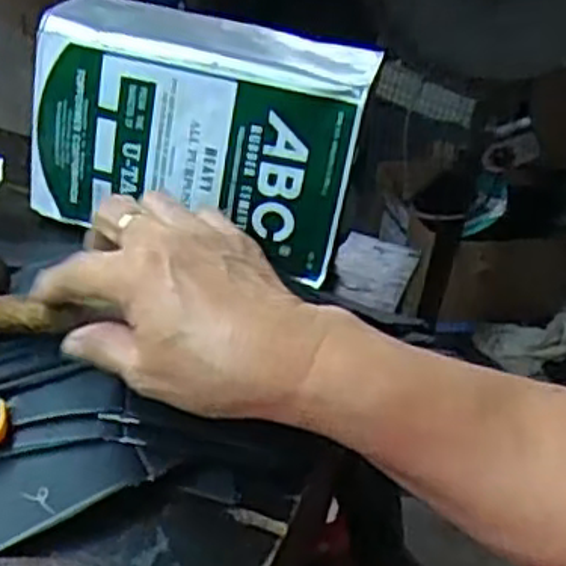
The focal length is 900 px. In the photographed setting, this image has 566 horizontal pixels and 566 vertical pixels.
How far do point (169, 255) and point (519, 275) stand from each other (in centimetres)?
158.1

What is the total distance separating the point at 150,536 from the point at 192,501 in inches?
1.20

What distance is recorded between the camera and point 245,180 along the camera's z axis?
1.992 feet

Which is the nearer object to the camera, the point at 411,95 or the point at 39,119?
the point at 39,119

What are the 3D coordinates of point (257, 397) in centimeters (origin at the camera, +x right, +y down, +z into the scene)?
(-1.0, 4.5, 35.6)

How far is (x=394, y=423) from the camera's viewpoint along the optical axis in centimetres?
36.1

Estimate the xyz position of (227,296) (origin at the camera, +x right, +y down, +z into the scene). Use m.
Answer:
(-0.023, 0.006, 0.368)

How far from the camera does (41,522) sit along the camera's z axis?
0.415 m

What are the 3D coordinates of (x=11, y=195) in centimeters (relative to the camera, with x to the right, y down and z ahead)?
(-21.8, -7.0, 70.5)

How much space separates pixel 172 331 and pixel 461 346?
1.566 m

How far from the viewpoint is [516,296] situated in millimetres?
1876

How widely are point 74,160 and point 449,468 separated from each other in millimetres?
373

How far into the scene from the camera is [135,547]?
0.425 m

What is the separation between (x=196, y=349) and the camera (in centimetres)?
35.6

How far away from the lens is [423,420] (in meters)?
0.362

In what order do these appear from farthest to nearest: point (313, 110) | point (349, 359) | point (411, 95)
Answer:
point (411, 95)
point (313, 110)
point (349, 359)

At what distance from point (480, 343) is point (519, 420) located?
1.537m

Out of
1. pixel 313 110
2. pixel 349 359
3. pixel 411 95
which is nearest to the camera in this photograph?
pixel 349 359

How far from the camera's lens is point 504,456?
363 millimetres

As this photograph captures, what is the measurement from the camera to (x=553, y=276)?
1.879m

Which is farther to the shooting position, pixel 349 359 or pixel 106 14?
pixel 106 14

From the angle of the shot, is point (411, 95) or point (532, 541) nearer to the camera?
point (532, 541)

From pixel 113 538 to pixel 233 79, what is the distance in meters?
0.297
